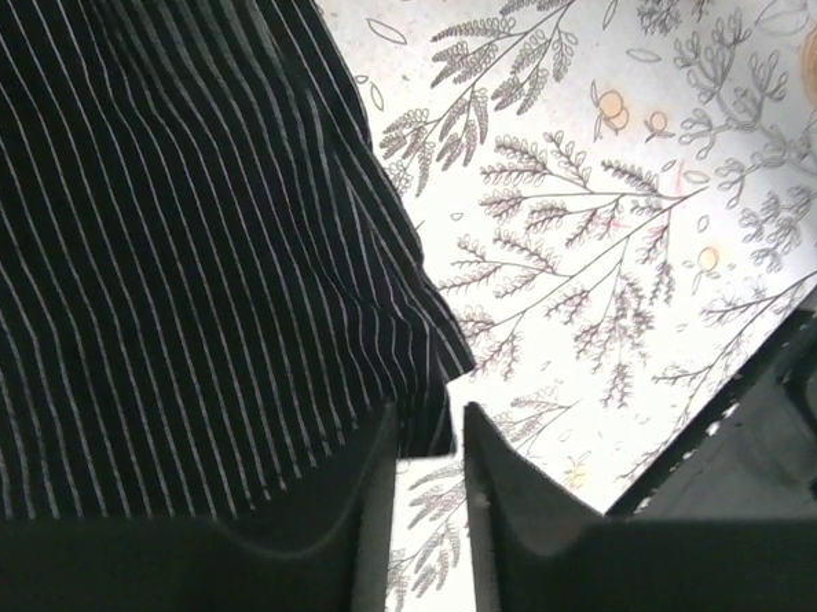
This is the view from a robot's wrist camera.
Q1. What depth would a depth sensor at the camera report for the cloth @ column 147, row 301?
A1. 16.3 cm or so.

Q2. What left-right shift would put the TCP in line with the cloth?
A2. My estimate is 7.9 cm to the left.

